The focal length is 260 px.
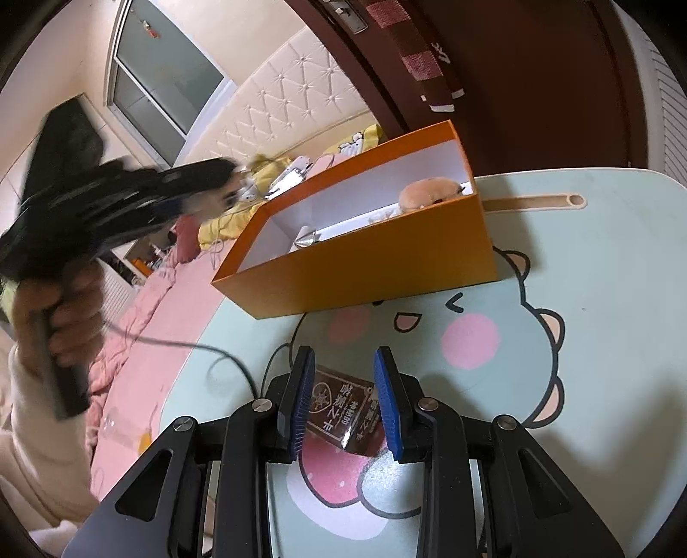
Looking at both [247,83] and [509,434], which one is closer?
[509,434]

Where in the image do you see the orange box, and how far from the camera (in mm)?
(369, 266), 160 mm

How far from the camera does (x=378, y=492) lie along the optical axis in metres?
0.104

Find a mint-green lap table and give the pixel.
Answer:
[601,241]

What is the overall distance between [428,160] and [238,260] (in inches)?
8.45

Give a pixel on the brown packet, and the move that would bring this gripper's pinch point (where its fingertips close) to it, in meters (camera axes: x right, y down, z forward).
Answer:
[344,412], offset (0.000, 0.027, -0.005)

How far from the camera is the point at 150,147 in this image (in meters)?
1.369

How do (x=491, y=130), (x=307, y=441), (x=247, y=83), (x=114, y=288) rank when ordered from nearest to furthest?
(x=307, y=441), (x=491, y=130), (x=247, y=83), (x=114, y=288)

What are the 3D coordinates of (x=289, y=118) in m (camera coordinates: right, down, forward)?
(-0.182, -0.591, 0.771)

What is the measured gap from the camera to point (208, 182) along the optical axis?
11.5 cm

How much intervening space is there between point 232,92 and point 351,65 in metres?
0.526

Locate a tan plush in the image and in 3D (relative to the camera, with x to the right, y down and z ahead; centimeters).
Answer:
(430,191), at (6.7, -7.3, 18.3)

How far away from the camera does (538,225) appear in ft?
0.482

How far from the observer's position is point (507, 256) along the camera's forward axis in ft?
0.492

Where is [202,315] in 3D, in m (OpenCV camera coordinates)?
(-0.384, 0.075, 0.653)

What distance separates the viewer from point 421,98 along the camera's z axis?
0.544m

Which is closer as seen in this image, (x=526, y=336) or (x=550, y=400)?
(x=550, y=400)

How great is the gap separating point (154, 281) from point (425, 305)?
1723 mm

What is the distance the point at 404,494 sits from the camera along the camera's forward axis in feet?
0.318

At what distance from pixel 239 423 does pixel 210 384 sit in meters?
0.225

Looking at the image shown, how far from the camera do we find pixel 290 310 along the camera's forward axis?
0.770 ft
